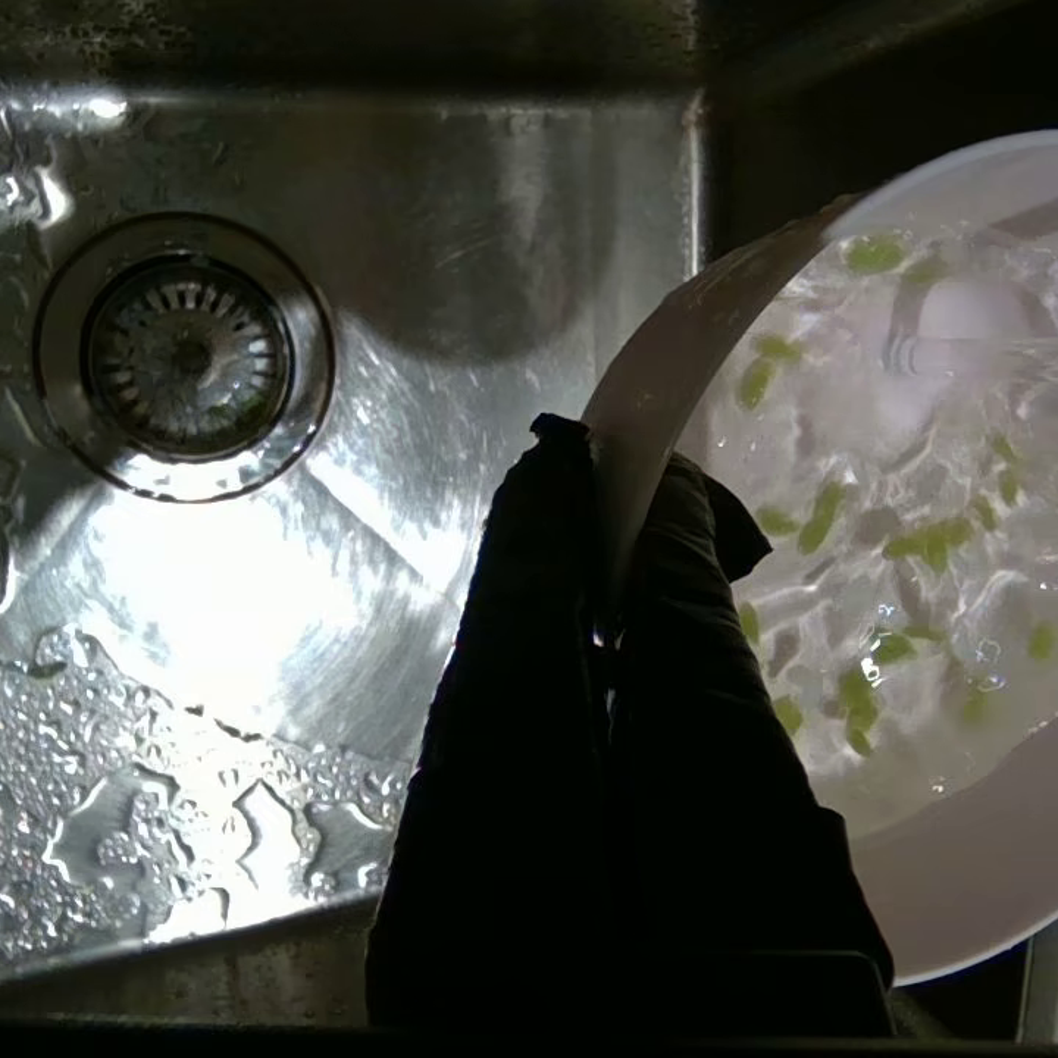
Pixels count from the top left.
Planning a pinch grasp: is the drain at (182, 332) narrower than the 30 cm finger gap?
A. Yes B. No
A

Tell me how far into the scene the drain at (182, 332) sits, measured from the camera.
A. 70.2 cm B. 38.7 cm C. 127.1 cm D. 230.1 cm
B

